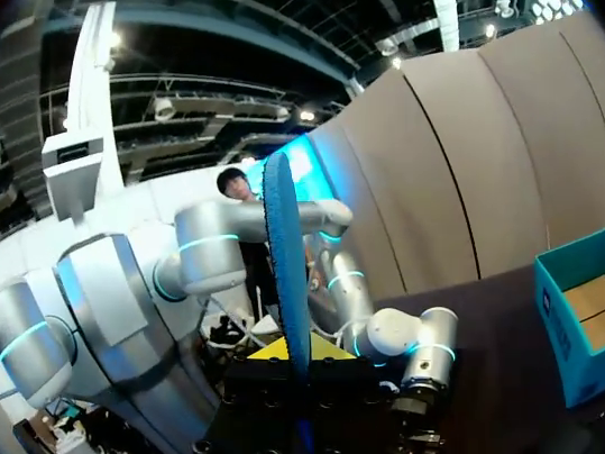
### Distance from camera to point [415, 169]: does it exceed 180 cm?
No

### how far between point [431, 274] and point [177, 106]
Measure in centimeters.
Around 514.1 cm

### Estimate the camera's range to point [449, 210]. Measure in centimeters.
Around 133.5 cm

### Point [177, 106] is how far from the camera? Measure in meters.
Around 3.940 m

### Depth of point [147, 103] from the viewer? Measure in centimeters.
Around 355.1 cm

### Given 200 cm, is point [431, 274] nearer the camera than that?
Yes

